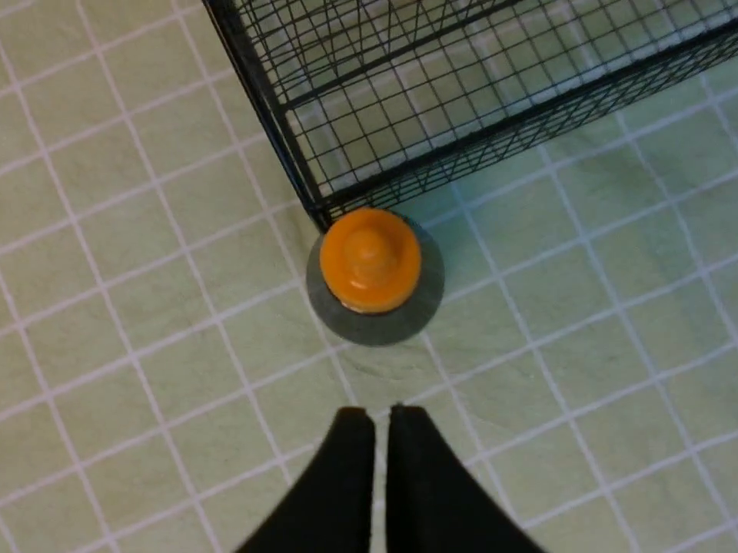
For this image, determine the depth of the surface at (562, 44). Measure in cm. About 36.8 cm.
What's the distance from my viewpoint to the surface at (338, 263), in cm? About 21.4 cm.
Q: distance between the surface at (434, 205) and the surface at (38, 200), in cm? About 20.8 cm.
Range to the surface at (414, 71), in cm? About 36.8 cm.
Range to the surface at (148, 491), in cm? About 35.2 cm.
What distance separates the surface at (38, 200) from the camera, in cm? About 36.7 cm.
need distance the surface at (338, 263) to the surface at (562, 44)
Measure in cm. About 22.3 cm.
